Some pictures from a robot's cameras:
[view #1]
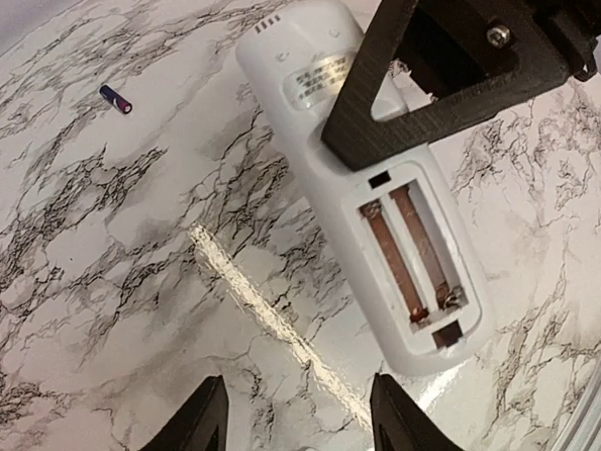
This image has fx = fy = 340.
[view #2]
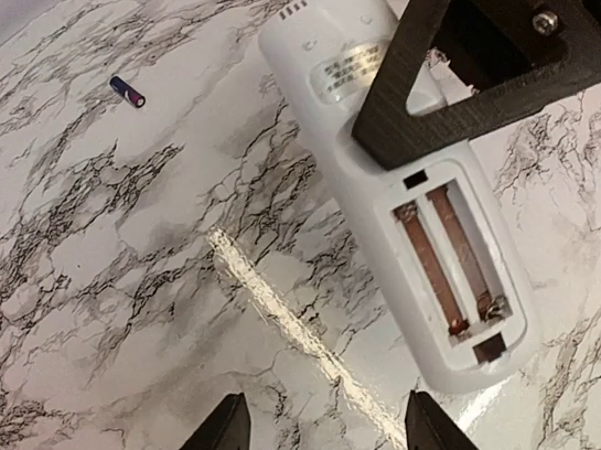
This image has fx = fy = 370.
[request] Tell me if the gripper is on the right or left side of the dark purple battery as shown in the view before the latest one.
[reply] right
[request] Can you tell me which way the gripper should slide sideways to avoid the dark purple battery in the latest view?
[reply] right
